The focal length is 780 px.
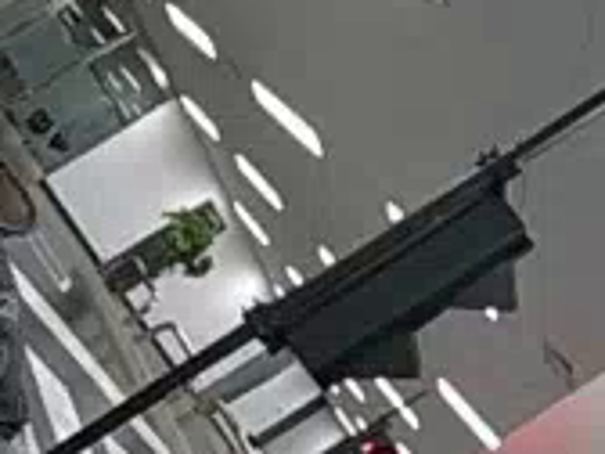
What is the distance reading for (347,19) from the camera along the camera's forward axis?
4.882 metres

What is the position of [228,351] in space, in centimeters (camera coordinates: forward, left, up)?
(201.2, 19.5, -32.5)

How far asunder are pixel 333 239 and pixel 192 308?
61.59 inches

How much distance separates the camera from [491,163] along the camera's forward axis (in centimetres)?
215.8

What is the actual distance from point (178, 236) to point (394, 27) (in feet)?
12.643

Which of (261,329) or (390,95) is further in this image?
(390,95)

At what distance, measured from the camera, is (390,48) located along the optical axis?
180.61 inches

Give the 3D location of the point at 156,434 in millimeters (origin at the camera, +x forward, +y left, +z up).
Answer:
(7292, 1406, -1989)

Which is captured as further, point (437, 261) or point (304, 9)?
point (304, 9)

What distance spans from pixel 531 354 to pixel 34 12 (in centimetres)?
504.5

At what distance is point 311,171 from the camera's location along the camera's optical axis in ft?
23.682

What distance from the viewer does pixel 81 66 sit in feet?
23.447

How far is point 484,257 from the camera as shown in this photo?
6.972 feet

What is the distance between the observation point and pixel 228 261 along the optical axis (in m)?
8.001

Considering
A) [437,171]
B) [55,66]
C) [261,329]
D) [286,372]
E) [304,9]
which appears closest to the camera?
[261,329]

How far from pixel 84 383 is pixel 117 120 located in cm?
269.8

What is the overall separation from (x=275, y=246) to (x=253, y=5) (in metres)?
2.591

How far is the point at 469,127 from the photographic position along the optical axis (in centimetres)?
423.3

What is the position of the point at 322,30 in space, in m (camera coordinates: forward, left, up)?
(5.348, -0.117, 1.292)

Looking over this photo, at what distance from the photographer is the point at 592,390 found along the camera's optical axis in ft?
8.113

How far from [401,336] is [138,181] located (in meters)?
5.702

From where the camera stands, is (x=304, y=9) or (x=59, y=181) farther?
(x=59, y=181)

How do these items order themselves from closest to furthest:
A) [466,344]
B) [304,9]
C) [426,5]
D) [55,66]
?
[426,5] → [304,9] → [466,344] → [55,66]
